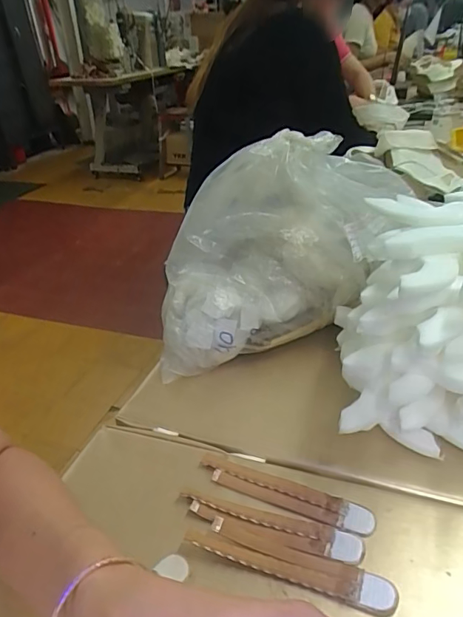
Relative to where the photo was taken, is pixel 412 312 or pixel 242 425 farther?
pixel 242 425

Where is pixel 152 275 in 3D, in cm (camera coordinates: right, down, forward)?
(-37.5, -15.8, 222.7)

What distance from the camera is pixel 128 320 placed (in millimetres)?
2198

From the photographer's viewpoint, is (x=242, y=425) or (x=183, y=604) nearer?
(x=183, y=604)

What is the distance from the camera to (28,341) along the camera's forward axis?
189.5cm

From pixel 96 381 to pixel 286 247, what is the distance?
1356 mm

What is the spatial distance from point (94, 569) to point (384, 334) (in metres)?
0.310

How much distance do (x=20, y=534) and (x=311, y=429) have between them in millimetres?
287

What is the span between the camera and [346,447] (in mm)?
448

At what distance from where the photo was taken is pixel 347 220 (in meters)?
0.509

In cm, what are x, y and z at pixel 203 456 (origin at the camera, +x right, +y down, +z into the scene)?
(-2.7, 14.0, 44.1)

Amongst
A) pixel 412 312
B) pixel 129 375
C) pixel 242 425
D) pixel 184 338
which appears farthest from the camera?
pixel 129 375

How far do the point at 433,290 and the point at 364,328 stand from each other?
0.240 feet

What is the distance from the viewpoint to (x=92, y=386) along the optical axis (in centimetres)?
171.4

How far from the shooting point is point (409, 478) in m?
0.413

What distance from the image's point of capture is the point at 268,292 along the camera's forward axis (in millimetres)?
545

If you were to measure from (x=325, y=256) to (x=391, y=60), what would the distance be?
1644 mm

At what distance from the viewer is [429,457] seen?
42.5cm

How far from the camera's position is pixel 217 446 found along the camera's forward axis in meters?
0.455

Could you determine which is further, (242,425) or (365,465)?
(242,425)

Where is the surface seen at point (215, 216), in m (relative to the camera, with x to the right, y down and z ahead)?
(-0.018, -0.107, 0.543)

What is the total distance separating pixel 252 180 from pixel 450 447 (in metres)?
0.338

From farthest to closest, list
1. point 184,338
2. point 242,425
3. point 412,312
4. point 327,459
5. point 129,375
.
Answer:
1. point 129,375
2. point 184,338
3. point 242,425
4. point 327,459
5. point 412,312
